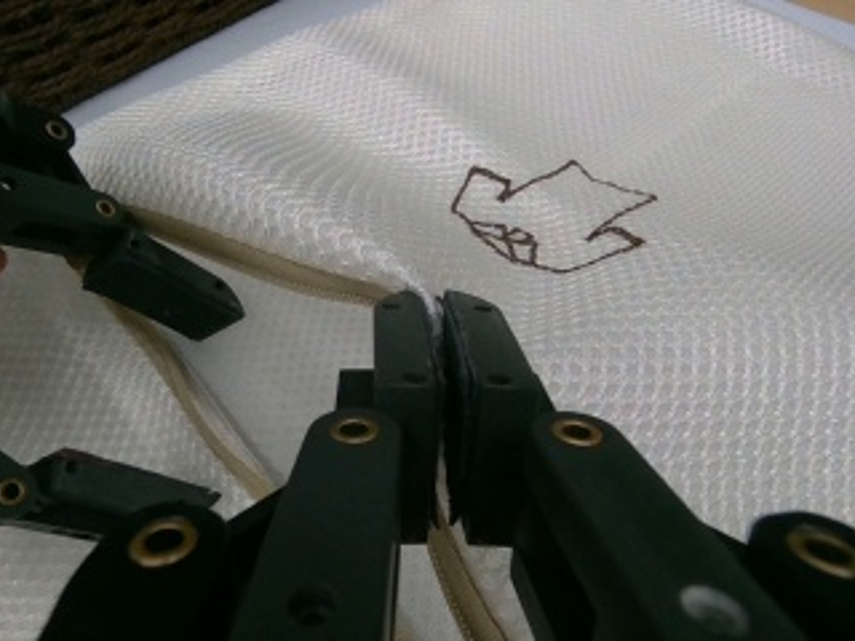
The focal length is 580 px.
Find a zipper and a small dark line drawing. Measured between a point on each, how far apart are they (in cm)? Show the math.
Zipper: pixel (220, 431), depth ≈ 16.7 cm
Small dark line drawing: pixel (549, 220), depth ≈ 20.7 cm
Difference across the image ≈ 12.6 cm
Depth difference = 20.7 − 16.7 = 4.0 cm
Distance = √(difference across the image² + depth difference²) = √(12.6² + 4.0²) = 13.2 cm
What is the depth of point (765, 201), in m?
0.225
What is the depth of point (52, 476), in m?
0.101
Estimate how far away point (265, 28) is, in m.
0.278
